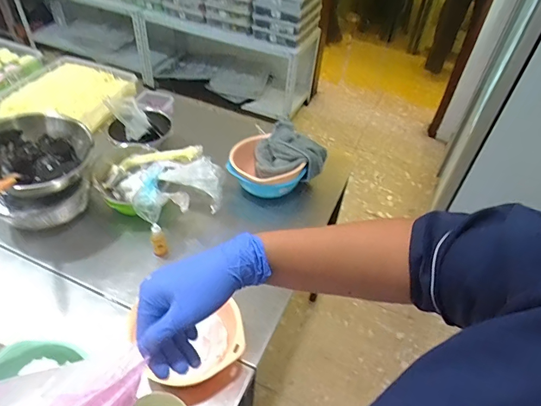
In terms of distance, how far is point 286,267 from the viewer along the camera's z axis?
386 millimetres

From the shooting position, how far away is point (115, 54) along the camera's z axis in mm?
2605

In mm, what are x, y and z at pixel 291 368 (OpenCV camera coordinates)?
(73, 579, 1415)

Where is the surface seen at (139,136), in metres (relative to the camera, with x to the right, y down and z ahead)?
(-0.329, -0.168, 1.020)

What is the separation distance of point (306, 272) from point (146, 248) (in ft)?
1.879

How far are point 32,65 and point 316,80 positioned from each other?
69.60 inches

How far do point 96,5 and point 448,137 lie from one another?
2.253 meters

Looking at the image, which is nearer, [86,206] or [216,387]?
[216,387]

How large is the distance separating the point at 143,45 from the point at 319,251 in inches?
93.48

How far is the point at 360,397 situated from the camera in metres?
1.372

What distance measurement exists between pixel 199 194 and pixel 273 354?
772 millimetres

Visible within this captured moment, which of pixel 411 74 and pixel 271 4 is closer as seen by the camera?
pixel 271 4

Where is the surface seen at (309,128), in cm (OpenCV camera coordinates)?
(23.1, -44.4, 240.3)

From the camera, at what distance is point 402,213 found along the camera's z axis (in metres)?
1.971

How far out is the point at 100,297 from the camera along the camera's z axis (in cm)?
77.6

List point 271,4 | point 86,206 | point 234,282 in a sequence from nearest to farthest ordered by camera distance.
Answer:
point 234,282 → point 86,206 → point 271,4

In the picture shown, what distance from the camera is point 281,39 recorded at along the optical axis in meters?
2.158

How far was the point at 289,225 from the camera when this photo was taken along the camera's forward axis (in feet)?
3.319

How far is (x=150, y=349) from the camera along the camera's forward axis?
1.166ft

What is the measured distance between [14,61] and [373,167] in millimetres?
1658

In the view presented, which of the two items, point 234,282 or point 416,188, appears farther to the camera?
point 416,188

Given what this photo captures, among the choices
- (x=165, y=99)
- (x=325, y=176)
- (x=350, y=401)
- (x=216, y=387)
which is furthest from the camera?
(x=350, y=401)

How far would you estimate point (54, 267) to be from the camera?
818 millimetres
